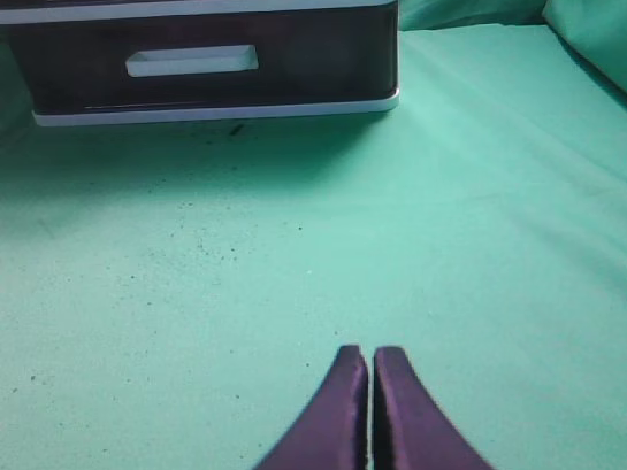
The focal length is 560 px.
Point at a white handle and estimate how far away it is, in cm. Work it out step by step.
Pixel: (215, 59)
Opposite edges: (125, 65), (256, 57)
Size in pixels = √((256 − 125)² + (65 − 57)²) = 131 px
Real size ≈ 10.0 cm
Depth = focal length × real size / size in pixels = 560 × 10.0 / 131 = 42.7 cm
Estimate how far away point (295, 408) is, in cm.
26.5
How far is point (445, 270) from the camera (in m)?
0.328
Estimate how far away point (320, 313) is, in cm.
31.0
